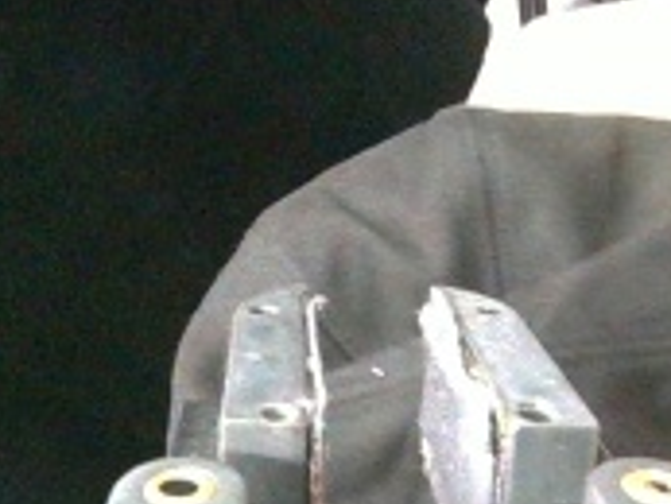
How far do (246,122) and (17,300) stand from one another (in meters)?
0.45

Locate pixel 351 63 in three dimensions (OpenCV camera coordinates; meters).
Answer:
(0.023, -0.314, 1.440)

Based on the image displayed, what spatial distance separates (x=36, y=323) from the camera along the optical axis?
1215 mm

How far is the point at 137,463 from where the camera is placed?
52.35 inches

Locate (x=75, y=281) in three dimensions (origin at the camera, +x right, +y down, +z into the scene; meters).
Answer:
(-0.388, 0.044, 1.238)

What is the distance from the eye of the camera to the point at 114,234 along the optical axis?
4.133 feet

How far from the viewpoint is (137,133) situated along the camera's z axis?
1.26m

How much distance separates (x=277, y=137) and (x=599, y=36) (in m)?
0.78

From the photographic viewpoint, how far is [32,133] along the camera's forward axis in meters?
1.18

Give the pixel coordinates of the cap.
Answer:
(638, 284)

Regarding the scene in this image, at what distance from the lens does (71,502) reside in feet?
4.20

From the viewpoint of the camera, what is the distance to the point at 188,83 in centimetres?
129.1

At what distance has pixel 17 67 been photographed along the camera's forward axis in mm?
1153

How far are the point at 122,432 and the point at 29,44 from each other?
598mm

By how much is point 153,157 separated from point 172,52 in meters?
0.16
